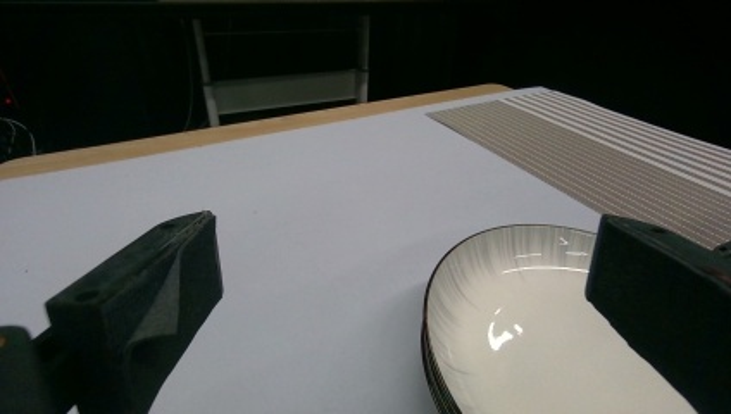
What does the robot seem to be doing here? It seems to be moving in to grasp a dish from the stack.
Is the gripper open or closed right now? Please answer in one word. Open
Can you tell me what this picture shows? Two dark gripper jaws are spread apart over a white-topped table, with a stack of white, dark-rimmed dishes at the lower right and a striped, patterned area on the far right.
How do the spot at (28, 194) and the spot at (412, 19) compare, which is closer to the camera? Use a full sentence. Of the spot at (28, 194) and the spot at (412, 19), the shallower in depth is the spot at (28, 194).
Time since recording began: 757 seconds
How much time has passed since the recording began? 757 seconds have passed since the recording began.
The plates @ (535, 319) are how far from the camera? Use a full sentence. The camera sees the plates @ (535, 319) at a depth of 0.23 m.
